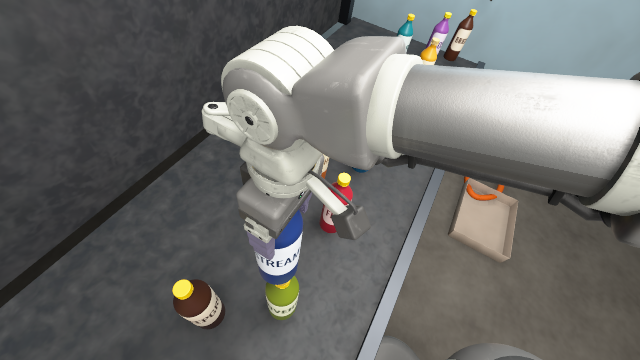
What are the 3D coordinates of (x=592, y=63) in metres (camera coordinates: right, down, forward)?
(1.889, -0.808, 1.919)

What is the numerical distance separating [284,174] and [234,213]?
0.728 metres

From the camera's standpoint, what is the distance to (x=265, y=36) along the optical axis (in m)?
1.158

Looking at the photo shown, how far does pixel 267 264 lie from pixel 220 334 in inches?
16.32

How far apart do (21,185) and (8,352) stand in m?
0.383

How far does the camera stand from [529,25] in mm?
1948

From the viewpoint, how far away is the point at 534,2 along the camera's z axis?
73.04 inches

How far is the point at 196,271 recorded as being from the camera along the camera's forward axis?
0.779 m

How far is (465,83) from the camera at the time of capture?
12.5 cm

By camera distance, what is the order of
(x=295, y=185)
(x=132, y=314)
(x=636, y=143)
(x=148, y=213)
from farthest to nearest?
1. (x=148, y=213)
2. (x=132, y=314)
3. (x=295, y=185)
4. (x=636, y=143)

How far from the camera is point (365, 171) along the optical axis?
3.425 feet

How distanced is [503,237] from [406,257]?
1.432 meters

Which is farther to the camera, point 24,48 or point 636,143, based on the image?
point 24,48

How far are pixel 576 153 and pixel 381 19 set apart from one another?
2.727m

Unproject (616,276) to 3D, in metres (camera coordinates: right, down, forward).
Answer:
(1.940, 0.631, 1.811)

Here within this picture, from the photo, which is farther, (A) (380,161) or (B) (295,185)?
(B) (295,185)

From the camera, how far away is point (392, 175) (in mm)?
1059

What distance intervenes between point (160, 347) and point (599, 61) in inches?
113.14

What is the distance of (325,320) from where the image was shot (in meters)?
0.744

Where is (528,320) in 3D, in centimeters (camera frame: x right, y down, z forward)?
(119.5, 80.5, 158.7)

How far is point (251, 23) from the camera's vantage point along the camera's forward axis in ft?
3.437

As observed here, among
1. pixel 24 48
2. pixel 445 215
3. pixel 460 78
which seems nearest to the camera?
pixel 460 78

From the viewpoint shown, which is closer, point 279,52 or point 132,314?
point 279,52
